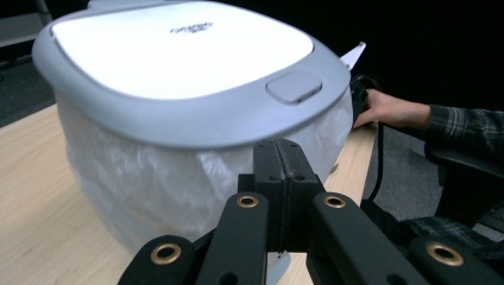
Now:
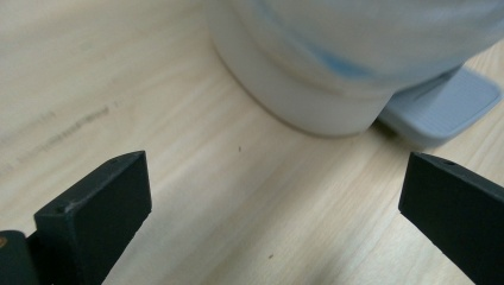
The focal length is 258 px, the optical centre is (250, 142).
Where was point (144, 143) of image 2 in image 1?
out of view
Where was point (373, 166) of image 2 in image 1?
out of view
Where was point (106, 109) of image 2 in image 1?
out of view
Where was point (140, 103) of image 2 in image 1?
out of view
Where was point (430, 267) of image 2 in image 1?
out of view
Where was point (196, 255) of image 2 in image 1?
out of view
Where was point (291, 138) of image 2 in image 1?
out of view
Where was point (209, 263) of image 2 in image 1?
out of view
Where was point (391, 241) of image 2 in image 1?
out of view
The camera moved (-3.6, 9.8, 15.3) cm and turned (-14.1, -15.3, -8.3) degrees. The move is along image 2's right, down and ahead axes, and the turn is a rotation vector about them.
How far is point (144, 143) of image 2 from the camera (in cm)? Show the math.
Match in image 1: out of view, so can't triangulate
Depth by eye ≈ 16.7 cm
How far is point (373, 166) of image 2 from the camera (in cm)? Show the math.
Match in image 1: out of view, so can't triangulate
Depth by eye ≈ 15.7 cm
